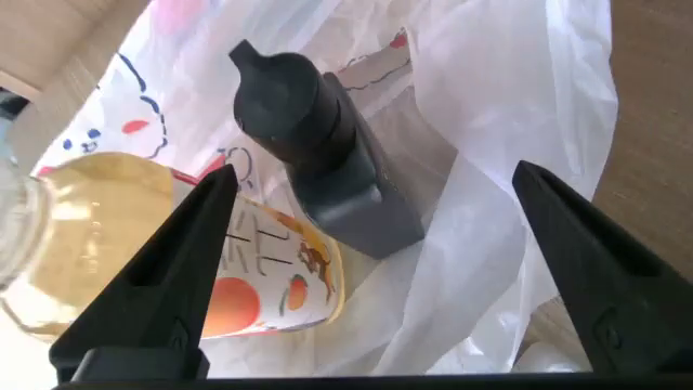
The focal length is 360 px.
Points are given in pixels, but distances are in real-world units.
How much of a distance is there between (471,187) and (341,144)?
3.60 inches

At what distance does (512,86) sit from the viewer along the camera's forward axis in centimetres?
17.1

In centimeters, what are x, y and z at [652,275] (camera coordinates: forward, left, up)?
(7.2, -6.3, -1.7)

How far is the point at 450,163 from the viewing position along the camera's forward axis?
7.87 inches

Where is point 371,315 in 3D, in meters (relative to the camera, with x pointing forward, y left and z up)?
(0.196, -0.014, -0.068)

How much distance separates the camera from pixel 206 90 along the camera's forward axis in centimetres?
15.2

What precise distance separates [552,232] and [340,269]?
131mm

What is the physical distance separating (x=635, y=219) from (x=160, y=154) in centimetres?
23.3

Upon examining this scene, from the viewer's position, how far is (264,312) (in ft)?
0.47

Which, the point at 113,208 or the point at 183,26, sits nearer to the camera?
the point at 113,208

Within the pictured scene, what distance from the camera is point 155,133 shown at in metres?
0.15

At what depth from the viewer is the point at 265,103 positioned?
106 mm

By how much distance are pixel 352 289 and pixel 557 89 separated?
0.15 m

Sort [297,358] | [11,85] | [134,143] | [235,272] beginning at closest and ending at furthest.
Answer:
[235,272] < [134,143] < [297,358] < [11,85]

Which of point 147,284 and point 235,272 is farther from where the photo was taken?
point 235,272

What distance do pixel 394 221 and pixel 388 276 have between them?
55 millimetres

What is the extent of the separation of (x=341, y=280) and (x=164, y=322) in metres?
0.14

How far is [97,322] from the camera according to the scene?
65 mm

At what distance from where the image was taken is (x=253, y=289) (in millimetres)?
133

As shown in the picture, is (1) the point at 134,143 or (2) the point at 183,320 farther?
(1) the point at 134,143

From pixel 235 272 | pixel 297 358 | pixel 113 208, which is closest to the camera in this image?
pixel 113 208

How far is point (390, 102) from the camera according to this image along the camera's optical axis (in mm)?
240

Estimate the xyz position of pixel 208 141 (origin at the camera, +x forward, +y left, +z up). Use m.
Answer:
(0.173, 0.068, 0.026)
